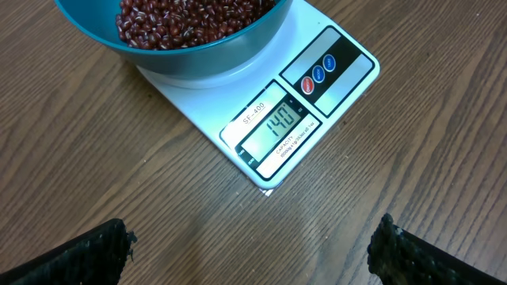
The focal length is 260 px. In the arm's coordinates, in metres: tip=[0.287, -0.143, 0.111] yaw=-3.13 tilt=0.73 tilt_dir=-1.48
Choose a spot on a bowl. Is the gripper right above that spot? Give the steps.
Bowl: pixel (200, 62)
Going straight down, the gripper lands at: (262, 223)
Offset right in the picture: about -0.036 m
Offset up in the picture: about 0.095 m
Picture right, in the arm's axes = (cos(yaw), sin(yaw)) = (cos(-3.13), sin(-3.13)) = (-1.000, -0.012)
Picture up, in the arm's axes = (-sin(yaw), cos(yaw)) = (0.012, -1.000)
Move = offset right * picture right + offset up * picture up = -0.036 * (-1.000, -0.012) + 0.095 * (0.012, -1.000) = (0.037, -0.095) m
Goal = tip + move = (0.287, -0.143) + (0.037, -0.095) = (0.324, -0.238) m
Length of the move = sqrt(0.037^2 + (-0.095)^2) = 0.102 m
Lined up (within 0.02 m)? 0.102 >= 0.02, so no
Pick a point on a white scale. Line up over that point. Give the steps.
White scale: pixel (264, 108)
Going straight down, the gripper lands at: (262, 223)
Offset right in the picture: about 0.002 m
Offset up in the picture: about 0.092 m
Picture right, in the arm's axes = (cos(yaw), sin(yaw)) = (cos(-3.13), sin(-3.13)) = (-1.000, -0.012)
Picture up, in the arm's axes = (-sin(yaw), cos(yaw)) = (0.012, -1.000)
Move = offset right * picture right + offset up * picture up = 0.002 * (-1.000, -0.012) + 0.092 * (0.012, -1.000) = (-0.001, -0.092) m
Goal = tip + move = (0.287, -0.143) + (-0.001, -0.092) = (0.286, -0.235) m
Length of the move = sqrt((-0.001)^2 + (-0.092)^2) = 0.092 m
Lined up before the move (within 0.02 m)? 0.092 >= 0.02, so no
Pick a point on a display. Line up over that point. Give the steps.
Display: pixel (273, 127)
Going straight down, the gripper lands at: (262, 223)
Offset right in the picture: about 0.009 m
Offset up in the picture: about 0.076 m
Picture right, in the arm's axes = (cos(yaw), sin(yaw)) = (cos(-3.13), sin(-3.13)) = (-1.000, -0.012)
Picture up, in the arm's axes = (-sin(yaw), cos(yaw)) = (0.012, -1.000)
Move = offset right * picture right + offset up * picture up = 0.009 * (-1.000, -0.012) + 0.076 * (0.012, -1.000) = (-0.008, -0.076) m
Goal = tip + move = (0.287, -0.143) + (-0.008, -0.076) = (0.279, -0.219) m
Length of the move = sqrt((-0.008)^2 + (-0.076)^2) = 0.076 m
Lined up before the move (within 0.02 m)? 0.076 >= 0.02, so no
